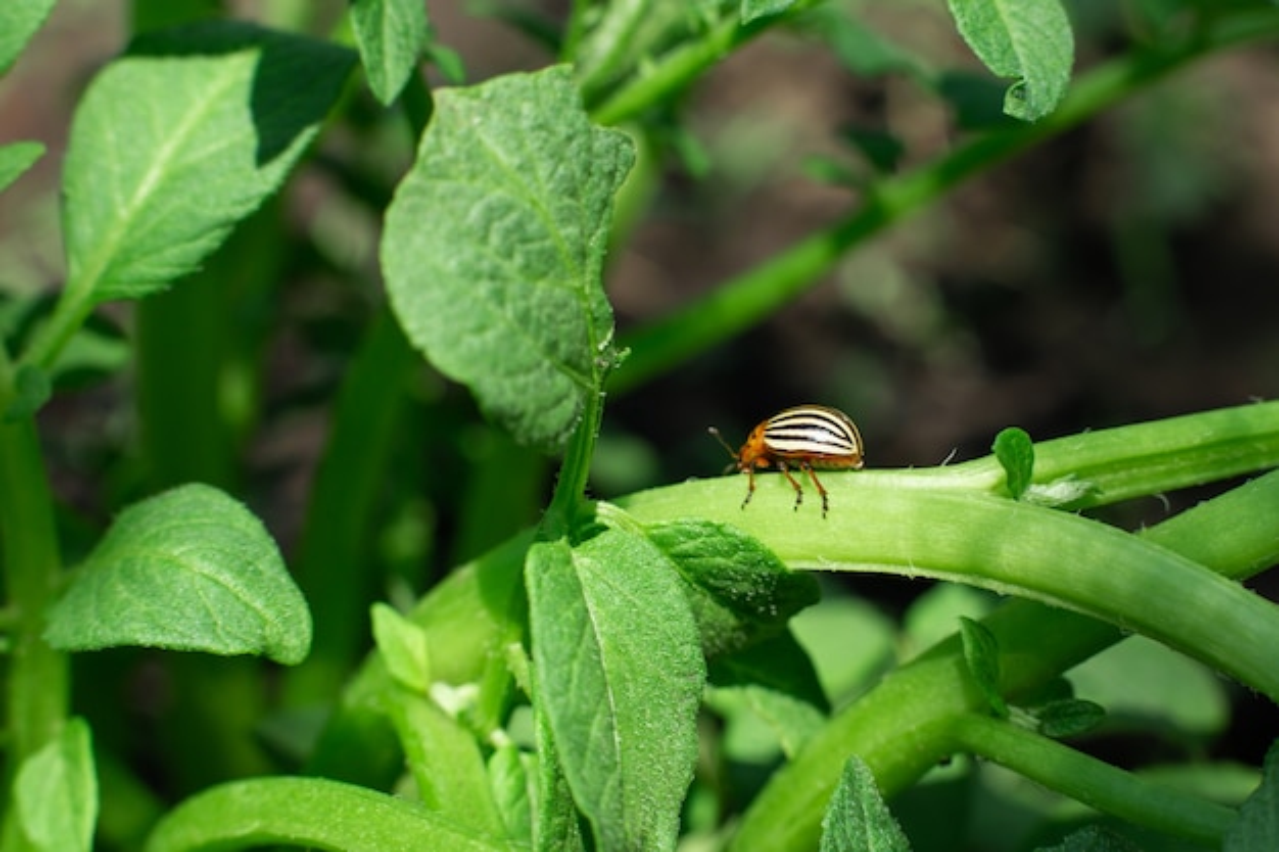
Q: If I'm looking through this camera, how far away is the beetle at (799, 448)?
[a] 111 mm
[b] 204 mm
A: b
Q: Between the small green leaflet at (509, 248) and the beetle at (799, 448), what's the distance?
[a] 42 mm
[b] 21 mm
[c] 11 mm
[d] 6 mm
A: a
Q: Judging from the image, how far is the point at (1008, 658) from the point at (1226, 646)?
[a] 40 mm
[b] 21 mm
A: b
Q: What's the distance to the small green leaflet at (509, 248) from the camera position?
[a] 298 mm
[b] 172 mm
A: b
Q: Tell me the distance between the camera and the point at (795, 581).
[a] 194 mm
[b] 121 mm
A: a
